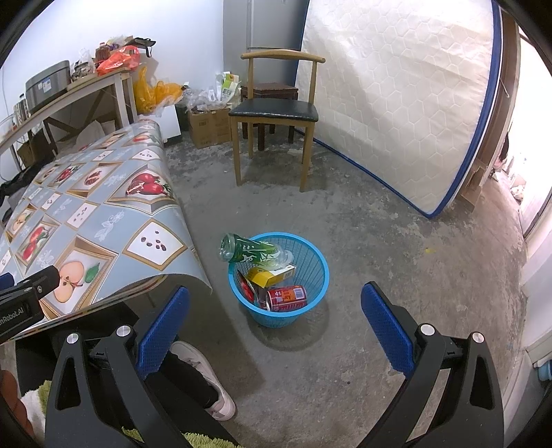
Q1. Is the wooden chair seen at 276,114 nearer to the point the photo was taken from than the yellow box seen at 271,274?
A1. No

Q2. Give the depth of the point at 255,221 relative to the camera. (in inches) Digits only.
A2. 37.6

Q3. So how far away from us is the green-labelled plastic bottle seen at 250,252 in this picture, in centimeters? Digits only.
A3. 51.4

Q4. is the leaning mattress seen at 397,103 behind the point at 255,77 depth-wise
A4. No

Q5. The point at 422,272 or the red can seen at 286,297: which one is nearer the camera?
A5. red can seen at 286,297

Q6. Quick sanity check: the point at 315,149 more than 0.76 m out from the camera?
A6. Yes

